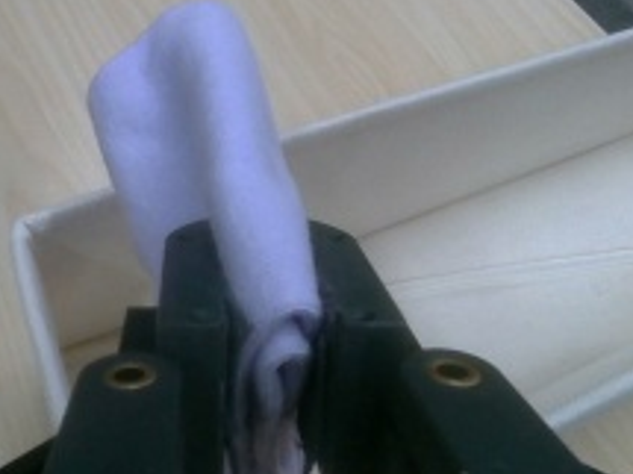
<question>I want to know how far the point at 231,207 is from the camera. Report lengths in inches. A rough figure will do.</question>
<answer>4 inches</answer>
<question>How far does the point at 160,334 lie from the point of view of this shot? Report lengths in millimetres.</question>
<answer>74 millimetres</answer>
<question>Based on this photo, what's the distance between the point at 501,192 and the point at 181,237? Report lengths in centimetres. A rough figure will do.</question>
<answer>25 centimetres</answer>
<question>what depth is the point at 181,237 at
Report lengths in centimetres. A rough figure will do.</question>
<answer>10 centimetres</answer>
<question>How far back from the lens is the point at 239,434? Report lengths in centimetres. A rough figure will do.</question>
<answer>9 centimetres</answer>
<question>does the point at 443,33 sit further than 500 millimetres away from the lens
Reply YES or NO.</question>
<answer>NO</answer>
